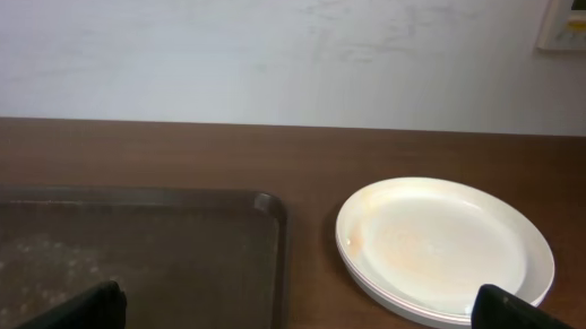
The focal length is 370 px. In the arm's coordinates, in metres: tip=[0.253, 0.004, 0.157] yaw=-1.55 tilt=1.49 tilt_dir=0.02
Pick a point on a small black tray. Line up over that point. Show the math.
Small black tray: at (190, 245)
Going straight down, the gripper lands: below the picture
Gap right in the picture ~ -0.104 m
Gap up in the picture ~ 0.209 m
Picture right, in the arm's axes = (cos(yaw), sin(yaw)) = (cos(-1.55), sin(-1.55)) = (0.021, -1.000)
Picture up, in the arm's axes = (-sin(yaw), cos(yaw)) = (1.000, 0.021)
Move = gap right * picture right + gap up * picture up = -0.104 * (0.021, -1.000) + 0.209 * (1.000, 0.021) = (0.207, 0.108) m
New position = tip + move = (0.253, 0.004) + (0.207, 0.108) = (0.460, 0.112) m
Length of the move = sqrt(0.207**2 + 0.108**2) = 0.233 m
Lined up to begin with (within 0.02 m)? 0.233 >= 0.02, so no
